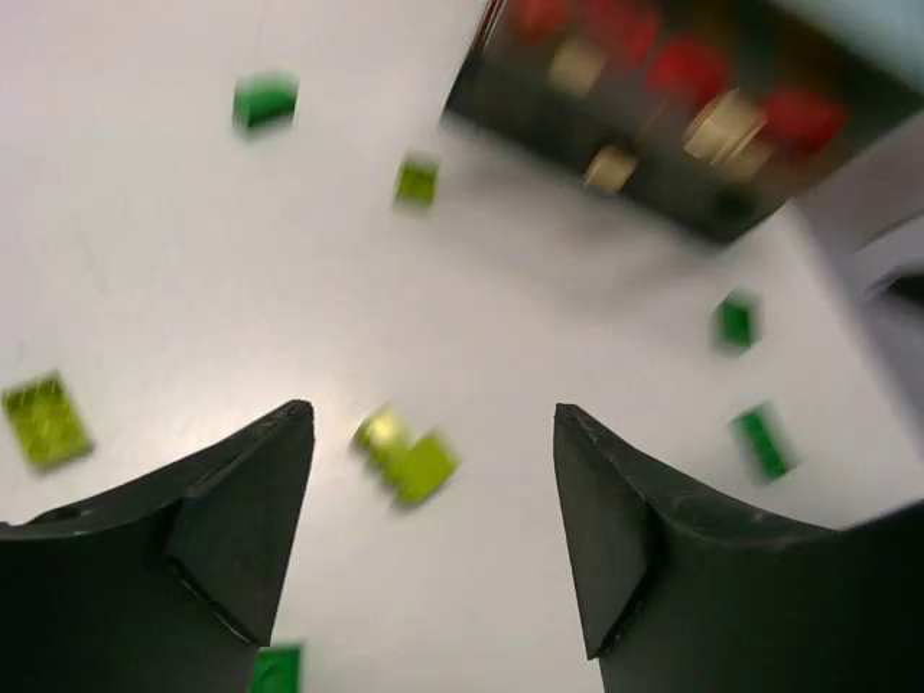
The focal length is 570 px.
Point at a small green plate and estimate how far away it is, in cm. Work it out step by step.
Location: (39, 410)
Edges: (27, 383), (64, 463)
Apparent span = sqrt((64 - 27)^2 + (463 - 383)^2) = 88 px
Actual span: about 5.2 cm
Distance from the camera = focal length * actual span / apparent span = 570 * 5.2 / 88 = 33.7 cm
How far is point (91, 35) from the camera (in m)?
0.450
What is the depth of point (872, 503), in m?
0.547
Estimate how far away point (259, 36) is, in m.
0.508
